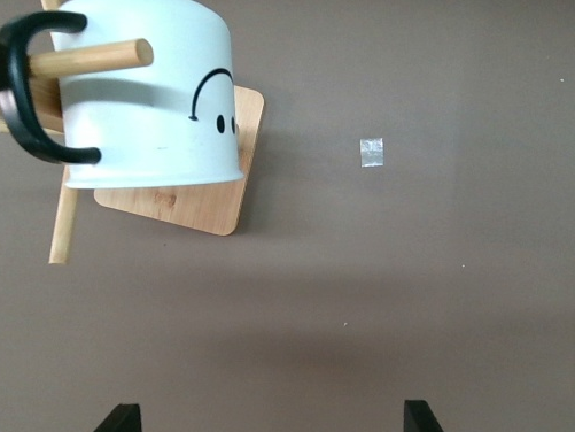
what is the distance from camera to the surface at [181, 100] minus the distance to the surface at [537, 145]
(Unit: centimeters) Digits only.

-26.2

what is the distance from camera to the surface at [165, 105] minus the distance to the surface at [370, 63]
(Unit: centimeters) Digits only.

-27.3

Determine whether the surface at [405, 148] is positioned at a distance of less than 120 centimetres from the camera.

Yes.

